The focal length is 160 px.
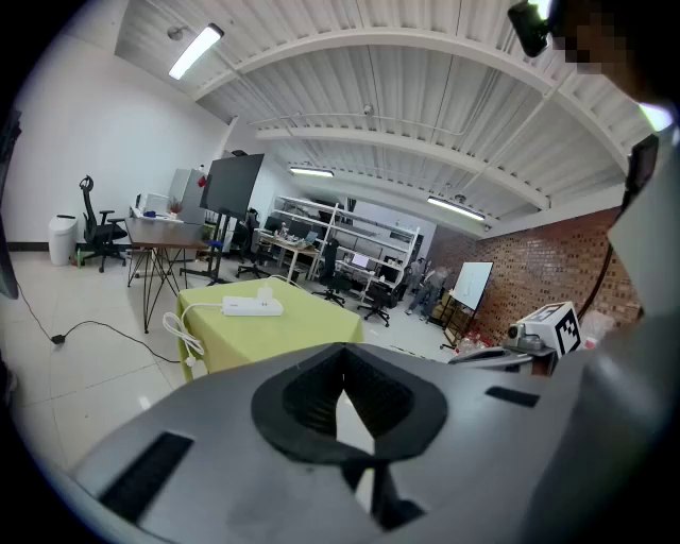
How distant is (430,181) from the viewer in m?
2.721

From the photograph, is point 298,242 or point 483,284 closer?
point 483,284

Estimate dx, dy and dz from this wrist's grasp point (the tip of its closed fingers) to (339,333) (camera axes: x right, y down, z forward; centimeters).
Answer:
(-1.4, 21.1, 51.9)

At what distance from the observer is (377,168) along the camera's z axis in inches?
119.49

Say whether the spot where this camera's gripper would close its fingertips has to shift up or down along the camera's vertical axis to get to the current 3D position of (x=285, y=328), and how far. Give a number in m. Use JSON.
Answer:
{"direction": "down", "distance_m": 0.159}

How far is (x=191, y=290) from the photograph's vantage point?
1.584 feet

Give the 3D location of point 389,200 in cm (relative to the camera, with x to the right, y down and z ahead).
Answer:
(121.4, -170.9, 375.5)

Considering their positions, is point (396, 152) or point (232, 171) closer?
point (232, 171)

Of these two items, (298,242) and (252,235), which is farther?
(298,242)

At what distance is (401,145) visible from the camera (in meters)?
1.851

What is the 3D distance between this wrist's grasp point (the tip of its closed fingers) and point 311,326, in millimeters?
538

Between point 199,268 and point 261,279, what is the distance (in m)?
2.298

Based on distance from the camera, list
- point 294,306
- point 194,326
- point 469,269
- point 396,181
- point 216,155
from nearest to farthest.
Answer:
point 194,326
point 294,306
point 216,155
point 469,269
point 396,181

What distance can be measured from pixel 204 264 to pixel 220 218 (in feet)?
3.877

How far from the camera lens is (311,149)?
119.26 inches

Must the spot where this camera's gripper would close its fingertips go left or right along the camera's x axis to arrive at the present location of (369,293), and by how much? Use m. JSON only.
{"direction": "right", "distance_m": 0.502}

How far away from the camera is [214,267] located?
97.42 inches

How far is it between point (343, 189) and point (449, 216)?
2.798 meters

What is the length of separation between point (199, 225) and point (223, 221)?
0.823 metres

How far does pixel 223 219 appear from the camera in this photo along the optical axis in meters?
2.855

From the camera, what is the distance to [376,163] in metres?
2.879

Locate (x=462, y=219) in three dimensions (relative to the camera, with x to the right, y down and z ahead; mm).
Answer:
(2982, -1203, 3296)

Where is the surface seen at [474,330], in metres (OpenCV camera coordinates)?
(2.566, 1.206, 2.452)

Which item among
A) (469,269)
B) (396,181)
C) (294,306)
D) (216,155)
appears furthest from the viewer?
(396,181)

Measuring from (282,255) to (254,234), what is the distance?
1.442 m

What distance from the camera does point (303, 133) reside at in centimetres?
226.6

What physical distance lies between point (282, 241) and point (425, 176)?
3.148m
